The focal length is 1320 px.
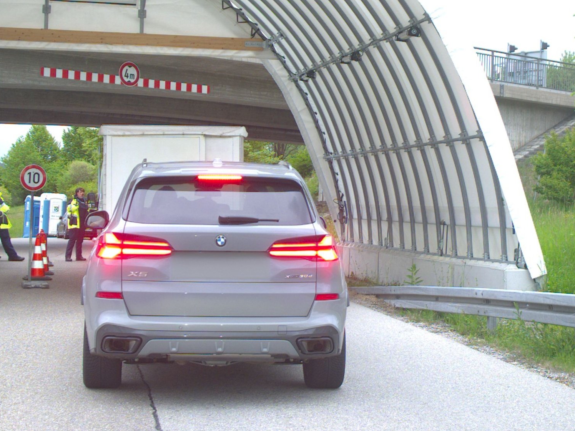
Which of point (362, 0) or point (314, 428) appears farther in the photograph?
point (362, 0)

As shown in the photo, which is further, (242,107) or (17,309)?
(242,107)

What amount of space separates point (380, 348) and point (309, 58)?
1341 cm

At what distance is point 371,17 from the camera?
20.7 metres

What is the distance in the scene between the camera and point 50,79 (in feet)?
125

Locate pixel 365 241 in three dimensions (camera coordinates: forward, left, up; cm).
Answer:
(2695, -159, -54)

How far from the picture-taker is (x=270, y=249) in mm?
9198

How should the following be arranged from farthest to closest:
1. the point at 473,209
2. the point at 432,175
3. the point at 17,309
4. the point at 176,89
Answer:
the point at 176,89, the point at 432,175, the point at 473,209, the point at 17,309

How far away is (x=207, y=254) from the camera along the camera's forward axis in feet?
30.0

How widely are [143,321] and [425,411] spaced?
213 cm

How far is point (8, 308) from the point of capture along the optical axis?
16972mm

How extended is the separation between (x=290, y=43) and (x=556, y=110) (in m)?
26.0

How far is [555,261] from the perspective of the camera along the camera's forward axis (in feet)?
58.2

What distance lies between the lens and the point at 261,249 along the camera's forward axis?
9.18m

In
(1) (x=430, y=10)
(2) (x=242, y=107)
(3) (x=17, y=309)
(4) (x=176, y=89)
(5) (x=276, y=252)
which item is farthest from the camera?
(2) (x=242, y=107)

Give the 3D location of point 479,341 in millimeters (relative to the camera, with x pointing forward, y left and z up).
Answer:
(14073, -2052, -1340)

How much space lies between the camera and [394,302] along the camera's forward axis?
18883 mm

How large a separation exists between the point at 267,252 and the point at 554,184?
29.8m

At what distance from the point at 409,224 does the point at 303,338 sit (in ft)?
48.4

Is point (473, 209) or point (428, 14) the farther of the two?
point (473, 209)

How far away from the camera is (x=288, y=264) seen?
925 cm

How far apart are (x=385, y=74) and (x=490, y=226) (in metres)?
3.92

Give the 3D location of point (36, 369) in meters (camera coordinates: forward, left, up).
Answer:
(11.12, 2.11, -1.29)
